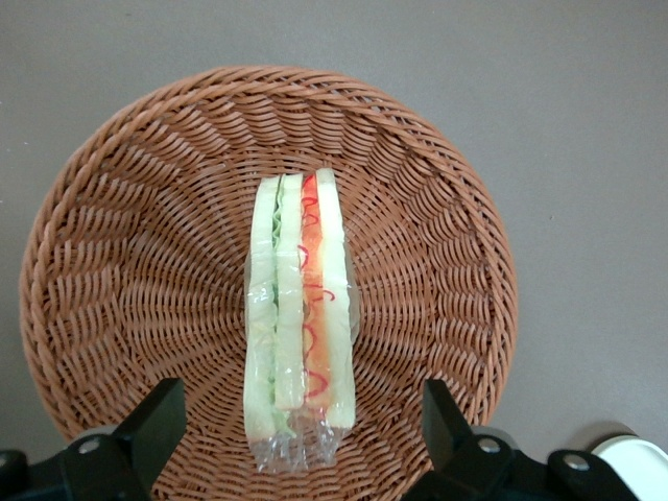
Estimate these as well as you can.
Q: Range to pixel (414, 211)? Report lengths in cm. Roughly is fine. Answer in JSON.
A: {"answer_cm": 27}
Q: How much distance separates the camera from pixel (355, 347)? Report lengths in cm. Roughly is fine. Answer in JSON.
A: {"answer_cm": 28}
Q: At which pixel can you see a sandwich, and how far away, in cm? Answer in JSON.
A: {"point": [300, 324], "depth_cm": 18}
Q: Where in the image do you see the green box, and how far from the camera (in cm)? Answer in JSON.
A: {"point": null, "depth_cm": null}
